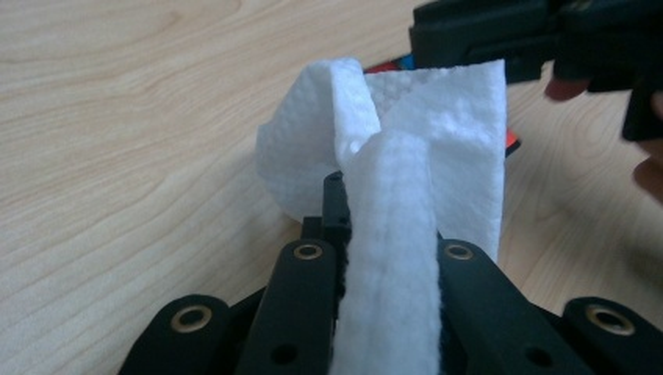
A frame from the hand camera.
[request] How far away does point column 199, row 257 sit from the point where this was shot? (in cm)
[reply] 13 centimetres
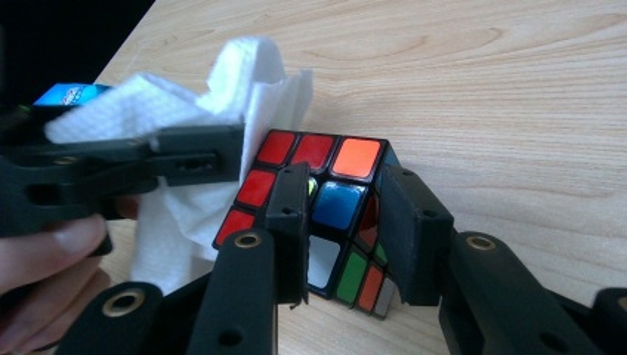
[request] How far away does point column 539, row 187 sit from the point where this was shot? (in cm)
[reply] 13 centimetres
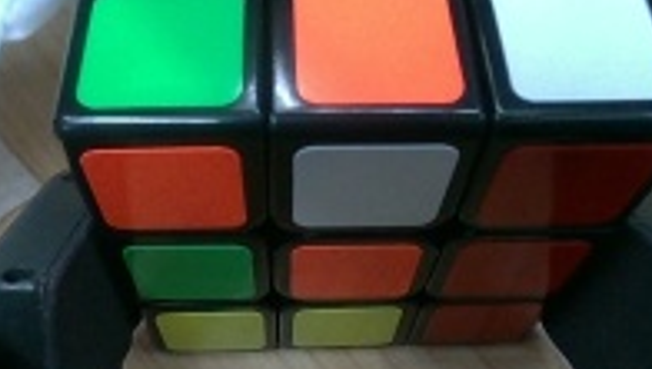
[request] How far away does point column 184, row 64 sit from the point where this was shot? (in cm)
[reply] 6 centimetres
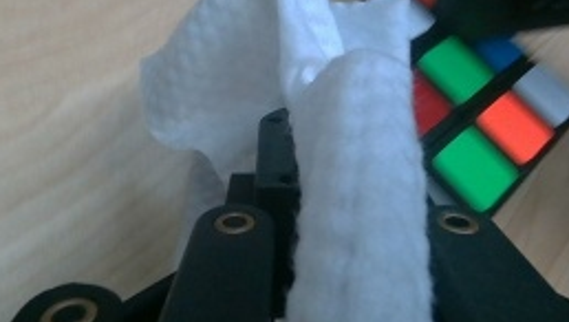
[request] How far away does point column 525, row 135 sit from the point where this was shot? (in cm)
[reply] 11 centimetres
